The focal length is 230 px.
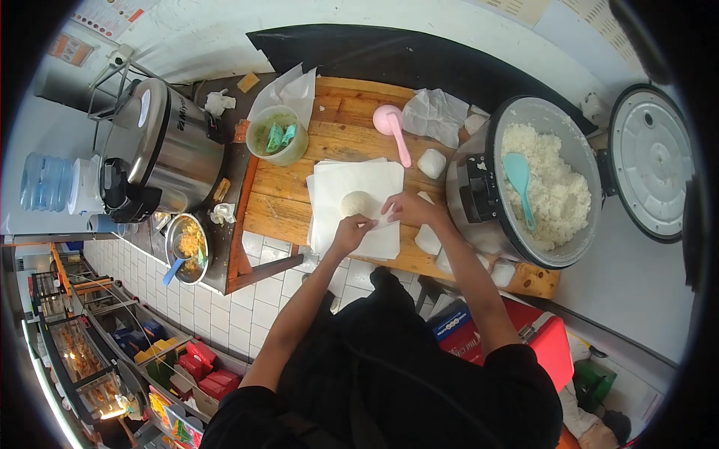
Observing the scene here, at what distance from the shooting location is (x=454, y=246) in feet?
1.420

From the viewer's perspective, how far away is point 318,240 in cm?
69.4

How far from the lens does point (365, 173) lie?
67.6 centimetres

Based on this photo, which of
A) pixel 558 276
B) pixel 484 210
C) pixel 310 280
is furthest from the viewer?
pixel 558 276

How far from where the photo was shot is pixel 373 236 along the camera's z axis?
2.478 ft

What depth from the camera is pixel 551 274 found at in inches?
23.95

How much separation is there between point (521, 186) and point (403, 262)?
16.15 inches

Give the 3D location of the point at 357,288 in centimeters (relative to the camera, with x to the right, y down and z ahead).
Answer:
(4.4, 35.9, 144.6)

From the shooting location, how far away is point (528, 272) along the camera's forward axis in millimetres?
618

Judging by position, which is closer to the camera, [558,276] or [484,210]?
[484,210]

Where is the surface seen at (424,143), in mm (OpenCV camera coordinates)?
(225, -272, 645)

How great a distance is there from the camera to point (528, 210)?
17.11 inches

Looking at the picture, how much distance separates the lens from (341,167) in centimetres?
68.4

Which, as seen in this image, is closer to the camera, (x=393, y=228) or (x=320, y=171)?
(x=320, y=171)

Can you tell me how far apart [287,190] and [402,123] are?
41.2 centimetres

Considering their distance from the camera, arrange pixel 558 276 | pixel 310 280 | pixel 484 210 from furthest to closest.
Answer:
pixel 558 276
pixel 310 280
pixel 484 210

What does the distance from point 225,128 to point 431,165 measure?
68.9cm

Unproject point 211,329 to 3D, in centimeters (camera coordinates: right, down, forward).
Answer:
(-124.3, 86.8, 164.4)

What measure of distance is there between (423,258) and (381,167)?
302 mm

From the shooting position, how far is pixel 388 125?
62.5cm

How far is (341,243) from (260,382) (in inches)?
13.32

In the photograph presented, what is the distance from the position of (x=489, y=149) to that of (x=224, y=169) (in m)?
0.728

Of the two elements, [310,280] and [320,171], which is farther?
[320,171]
